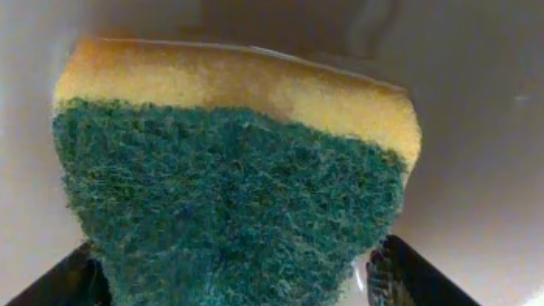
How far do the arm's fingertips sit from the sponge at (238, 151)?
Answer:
about 3.9 centimeters
